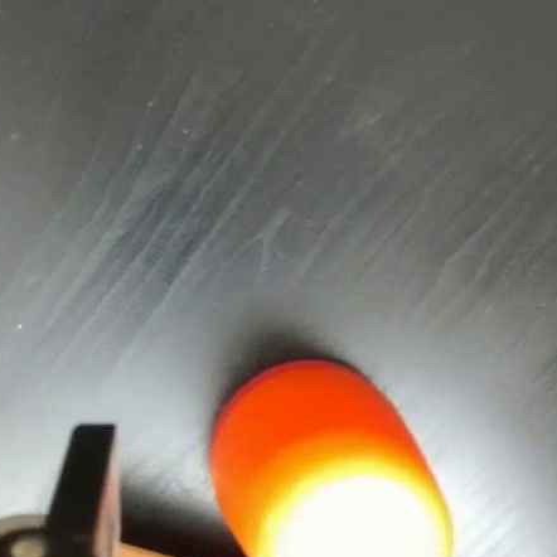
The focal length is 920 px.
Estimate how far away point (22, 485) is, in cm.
36.9
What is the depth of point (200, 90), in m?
0.346
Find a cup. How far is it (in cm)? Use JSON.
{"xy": [315, 439], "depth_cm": 28.0}
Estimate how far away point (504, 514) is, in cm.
37.7
